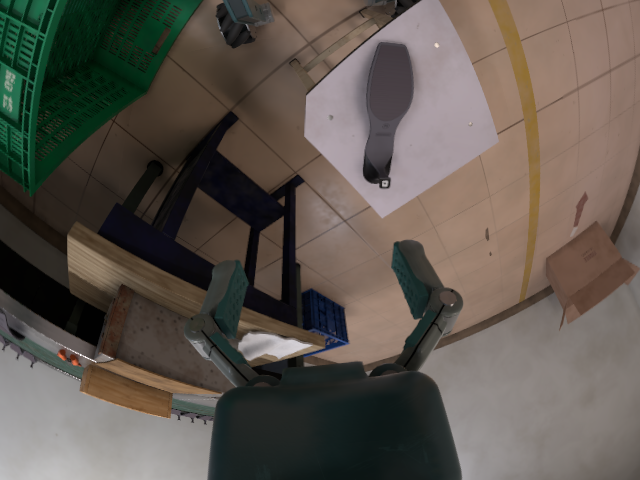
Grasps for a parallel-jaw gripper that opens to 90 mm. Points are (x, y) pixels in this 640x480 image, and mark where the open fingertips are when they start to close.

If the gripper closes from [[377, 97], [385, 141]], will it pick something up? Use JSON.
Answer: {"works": false, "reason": "too_narrow"}

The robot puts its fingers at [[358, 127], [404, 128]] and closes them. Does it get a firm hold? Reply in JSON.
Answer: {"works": true}

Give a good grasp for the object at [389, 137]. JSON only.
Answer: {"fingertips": [[357, 118], [404, 121]]}

